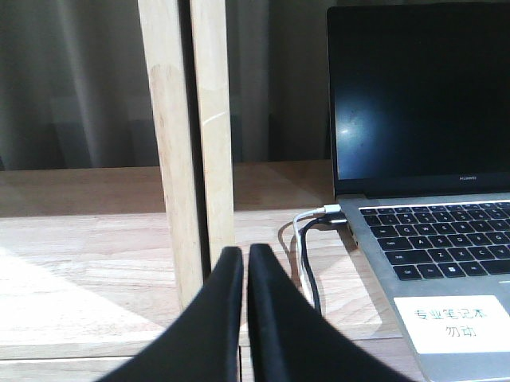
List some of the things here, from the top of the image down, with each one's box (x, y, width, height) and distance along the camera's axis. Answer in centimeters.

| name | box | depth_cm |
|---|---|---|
| wooden post | [190, 0, 44, 267] | 20.3 |
| wooden post | [139, 0, 64, 306] | 19.9 |
| gray laptop | [328, 3, 182, 378] | 44.8 |
| white cable | [292, 205, 48, 101] | 42.7 |
| black cable | [300, 212, 47, 103] | 41.1 |
| white paper note | [394, 295, 116, 58] | 28.9 |

